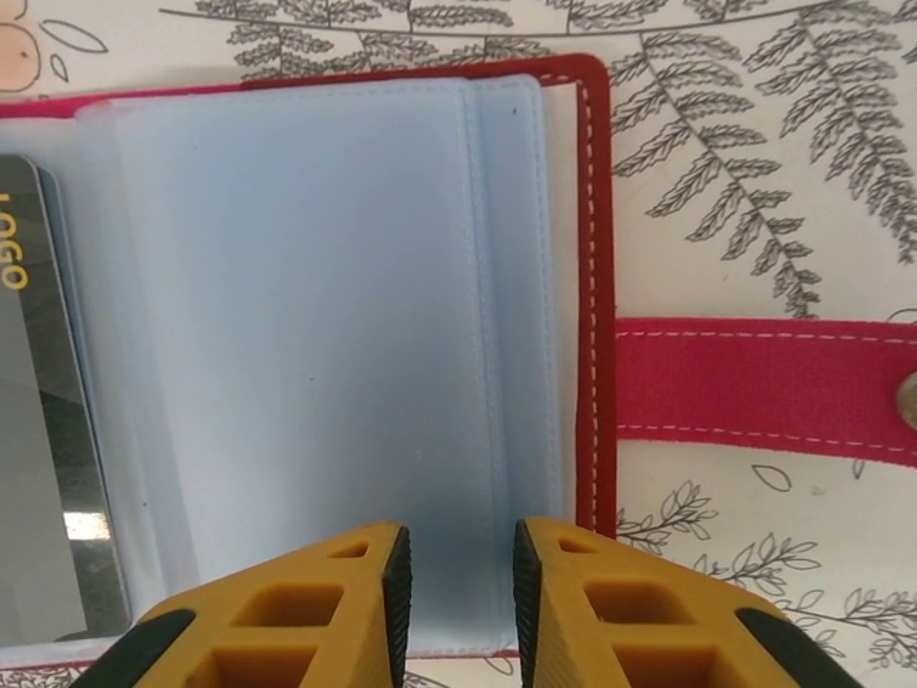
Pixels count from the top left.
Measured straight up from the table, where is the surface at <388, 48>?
It's 0.0 inches up.
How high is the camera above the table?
It's 3.8 inches up.
